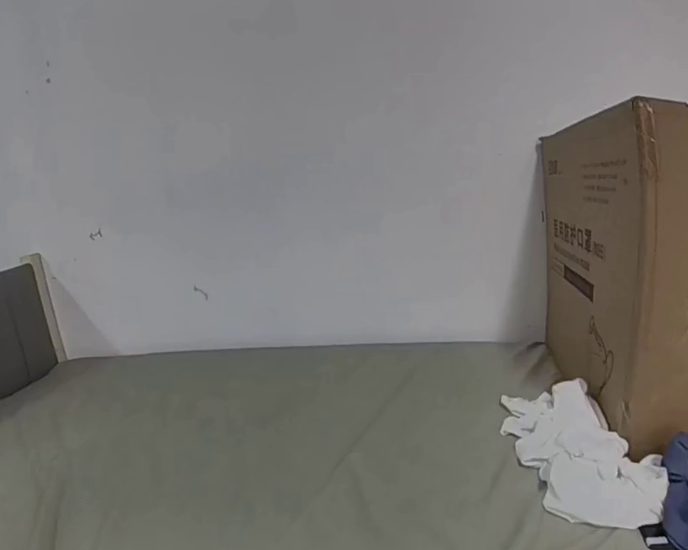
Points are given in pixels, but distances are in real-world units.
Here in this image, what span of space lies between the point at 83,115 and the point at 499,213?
47.45 inches

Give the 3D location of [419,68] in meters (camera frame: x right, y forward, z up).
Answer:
(0.189, 1.112, 0.507)

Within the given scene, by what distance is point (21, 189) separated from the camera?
137.8cm

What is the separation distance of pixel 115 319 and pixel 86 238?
0.28 meters

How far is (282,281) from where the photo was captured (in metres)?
1.27

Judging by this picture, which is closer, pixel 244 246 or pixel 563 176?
pixel 563 176

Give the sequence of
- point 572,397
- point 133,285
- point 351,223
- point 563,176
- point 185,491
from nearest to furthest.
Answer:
point 185,491 < point 572,397 < point 563,176 < point 351,223 < point 133,285

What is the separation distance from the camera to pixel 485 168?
1.13 m

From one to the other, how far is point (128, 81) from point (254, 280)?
700 mm

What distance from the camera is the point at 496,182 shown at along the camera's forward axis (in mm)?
1129

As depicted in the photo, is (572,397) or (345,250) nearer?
(572,397)

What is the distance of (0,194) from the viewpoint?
1.40 metres

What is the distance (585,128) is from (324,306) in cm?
77.8

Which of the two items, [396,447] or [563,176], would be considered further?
[563,176]

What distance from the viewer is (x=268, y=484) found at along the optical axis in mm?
609

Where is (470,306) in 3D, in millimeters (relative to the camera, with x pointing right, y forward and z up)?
(318, 1191, -69)

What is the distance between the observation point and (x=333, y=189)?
120.7 cm

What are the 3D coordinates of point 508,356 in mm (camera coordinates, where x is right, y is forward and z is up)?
(382, 1057, -173)

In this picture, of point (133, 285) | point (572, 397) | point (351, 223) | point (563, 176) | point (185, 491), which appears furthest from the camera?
point (133, 285)

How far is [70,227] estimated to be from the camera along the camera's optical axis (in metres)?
1.37

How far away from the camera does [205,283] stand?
131.5 centimetres

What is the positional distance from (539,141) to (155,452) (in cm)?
107.1

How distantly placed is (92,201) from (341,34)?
864 mm
